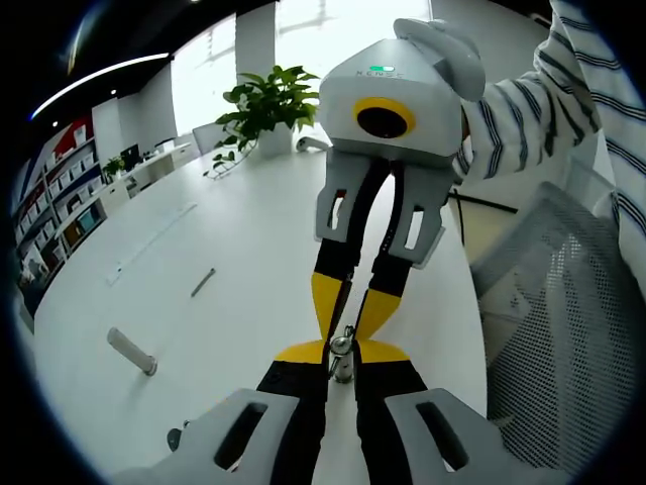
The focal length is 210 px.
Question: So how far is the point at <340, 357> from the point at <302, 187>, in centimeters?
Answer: My estimate is 40.0 cm.

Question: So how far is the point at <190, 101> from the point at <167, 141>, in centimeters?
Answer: My estimate is 80.7 cm.

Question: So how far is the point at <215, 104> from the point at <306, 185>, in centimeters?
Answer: My estimate is 329.0 cm.

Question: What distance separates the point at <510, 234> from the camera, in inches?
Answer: The camera is 7.6 in from the point at <510, 234>.

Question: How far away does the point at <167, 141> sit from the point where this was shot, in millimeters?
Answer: It's about 2386 mm away.

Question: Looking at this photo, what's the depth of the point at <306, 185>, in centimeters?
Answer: It's roughly 47.0 cm from the lens.

